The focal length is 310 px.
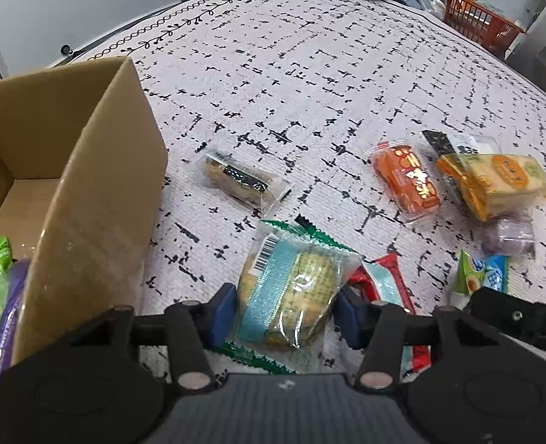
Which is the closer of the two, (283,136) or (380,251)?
(380,251)

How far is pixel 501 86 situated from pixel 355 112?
0.839ft

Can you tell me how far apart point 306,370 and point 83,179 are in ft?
0.407

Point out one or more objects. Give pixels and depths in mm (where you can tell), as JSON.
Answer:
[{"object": "orange packet", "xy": [408, 181], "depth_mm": 185}, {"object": "orange basket", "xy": [481, 24], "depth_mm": 348}, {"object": "teal band", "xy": [267, 289]}, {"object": "open cardboard box", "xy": [92, 204], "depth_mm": 97}, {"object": "red packet", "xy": [381, 279], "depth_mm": 148}]

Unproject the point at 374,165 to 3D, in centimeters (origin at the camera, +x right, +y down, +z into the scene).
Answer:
(7.2, -4.0, 21.2)

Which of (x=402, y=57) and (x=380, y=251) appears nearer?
(x=380, y=251)

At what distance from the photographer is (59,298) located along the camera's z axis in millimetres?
76

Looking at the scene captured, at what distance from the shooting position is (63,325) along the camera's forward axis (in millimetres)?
75

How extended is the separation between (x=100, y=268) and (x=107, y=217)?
2.0 centimetres

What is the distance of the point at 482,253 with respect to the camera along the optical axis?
0.565ft

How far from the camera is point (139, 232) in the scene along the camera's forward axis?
13.8 cm

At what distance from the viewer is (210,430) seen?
46 millimetres

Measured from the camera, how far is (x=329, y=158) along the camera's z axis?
0.211 metres

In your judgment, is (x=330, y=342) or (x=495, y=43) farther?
(x=495, y=43)

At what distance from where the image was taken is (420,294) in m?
0.158

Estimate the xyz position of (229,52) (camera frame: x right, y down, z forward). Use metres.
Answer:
(-0.044, -0.167, 0.273)

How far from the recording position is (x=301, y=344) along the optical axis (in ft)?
0.410

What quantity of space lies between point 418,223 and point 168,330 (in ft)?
0.533
